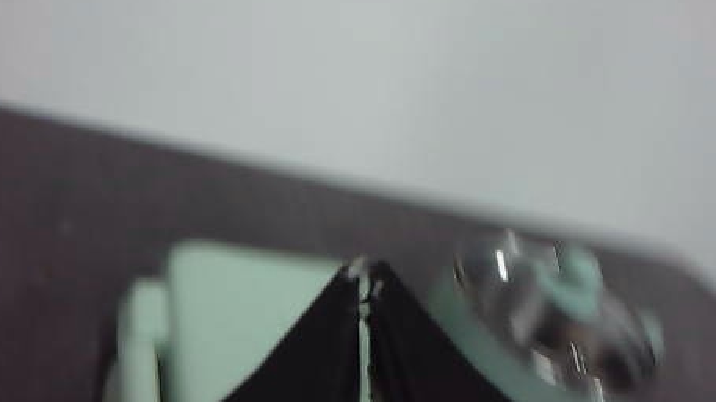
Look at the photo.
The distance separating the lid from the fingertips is 0.415m.
